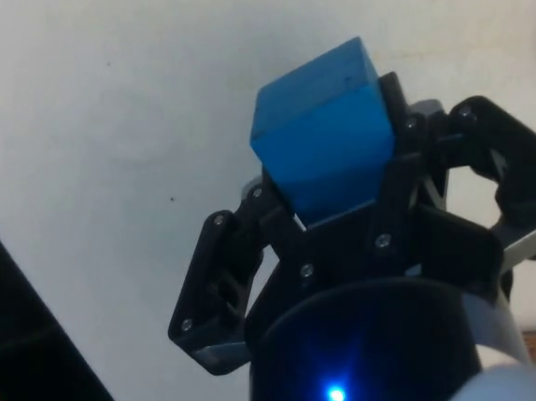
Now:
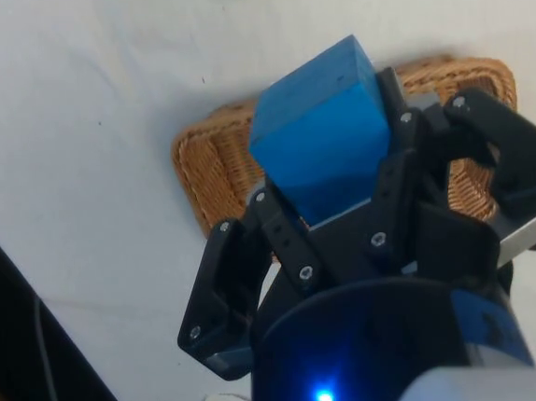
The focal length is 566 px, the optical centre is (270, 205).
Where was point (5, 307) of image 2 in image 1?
hidden
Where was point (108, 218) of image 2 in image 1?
out of view
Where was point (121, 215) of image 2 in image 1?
out of view
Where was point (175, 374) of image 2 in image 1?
out of view
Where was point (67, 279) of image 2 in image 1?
out of view
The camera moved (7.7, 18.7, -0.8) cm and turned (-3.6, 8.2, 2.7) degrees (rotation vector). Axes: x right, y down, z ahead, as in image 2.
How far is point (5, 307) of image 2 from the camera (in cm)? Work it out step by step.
In image 1: hidden, so can't triangulate
Depth by eye ~ 161.6 cm
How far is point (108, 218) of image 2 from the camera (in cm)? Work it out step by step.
In image 1: out of view, so can't triangulate
Depth by eye ~ 63.0 cm
